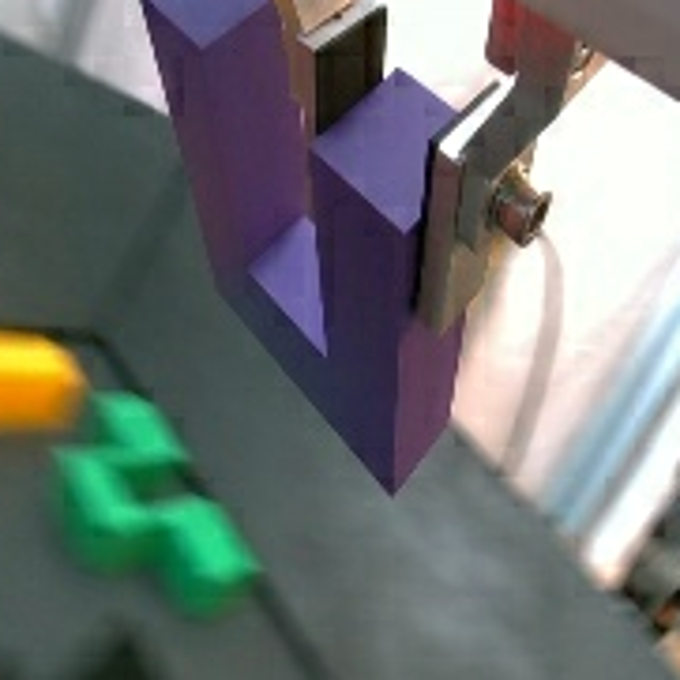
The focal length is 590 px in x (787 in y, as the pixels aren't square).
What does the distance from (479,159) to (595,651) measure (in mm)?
436

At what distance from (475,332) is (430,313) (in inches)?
19.86

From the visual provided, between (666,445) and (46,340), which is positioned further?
(46,340)

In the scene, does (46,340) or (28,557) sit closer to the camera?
(28,557)

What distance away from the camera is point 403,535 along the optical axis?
497 mm

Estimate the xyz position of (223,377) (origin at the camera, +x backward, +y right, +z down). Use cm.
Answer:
(-57.4, -11.3, 2.8)

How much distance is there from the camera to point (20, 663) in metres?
0.329

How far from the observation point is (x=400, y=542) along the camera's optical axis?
0.493m

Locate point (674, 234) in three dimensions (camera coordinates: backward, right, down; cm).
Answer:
(-53.3, 30.8, -7.3)

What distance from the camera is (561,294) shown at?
0.584 meters

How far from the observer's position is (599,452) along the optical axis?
20.94 inches

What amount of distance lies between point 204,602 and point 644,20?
16.29 inches

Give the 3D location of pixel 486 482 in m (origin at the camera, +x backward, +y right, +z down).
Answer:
(-0.517, 0.130, 0.095)

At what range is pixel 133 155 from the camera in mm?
651

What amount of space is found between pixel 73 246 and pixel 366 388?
0.501 meters

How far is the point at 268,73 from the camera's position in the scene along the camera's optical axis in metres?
0.173

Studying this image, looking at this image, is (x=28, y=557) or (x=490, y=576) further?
(x=490, y=576)

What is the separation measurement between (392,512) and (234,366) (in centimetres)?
18.9

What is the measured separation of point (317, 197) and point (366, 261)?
0.017 meters

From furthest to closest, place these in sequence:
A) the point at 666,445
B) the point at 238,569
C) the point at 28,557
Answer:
the point at 666,445
the point at 238,569
the point at 28,557

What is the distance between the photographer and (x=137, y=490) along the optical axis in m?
0.475

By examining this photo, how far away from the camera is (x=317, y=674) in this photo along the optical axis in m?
0.452

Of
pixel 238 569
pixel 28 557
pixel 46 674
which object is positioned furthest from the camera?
pixel 238 569
